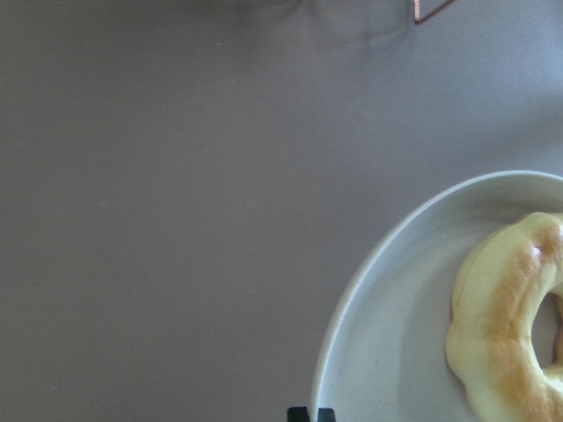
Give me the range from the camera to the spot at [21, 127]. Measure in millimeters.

229 millimeters

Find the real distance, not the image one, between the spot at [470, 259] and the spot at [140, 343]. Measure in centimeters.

19.6 centimeters

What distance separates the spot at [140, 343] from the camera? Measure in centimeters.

25.4 centimeters

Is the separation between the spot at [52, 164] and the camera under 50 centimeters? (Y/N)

Y

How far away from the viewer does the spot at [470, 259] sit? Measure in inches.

7.6 inches

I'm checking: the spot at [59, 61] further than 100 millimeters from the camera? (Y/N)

Y

